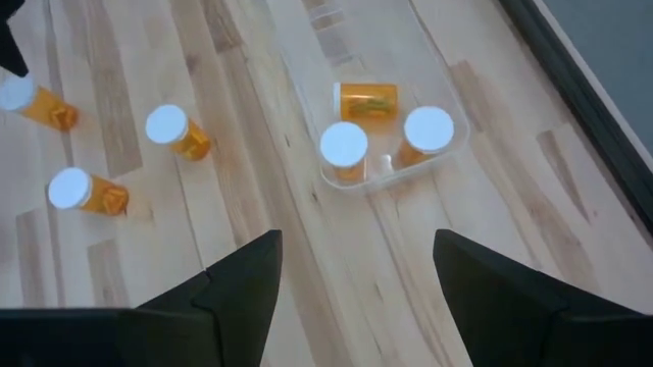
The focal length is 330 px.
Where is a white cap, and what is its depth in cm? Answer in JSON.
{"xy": [343, 142], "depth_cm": 31.3}
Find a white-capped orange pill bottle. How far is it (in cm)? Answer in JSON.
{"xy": [430, 122], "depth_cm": 30.8}
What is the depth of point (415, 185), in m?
0.365
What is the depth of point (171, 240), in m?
0.383
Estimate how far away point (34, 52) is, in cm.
47.9
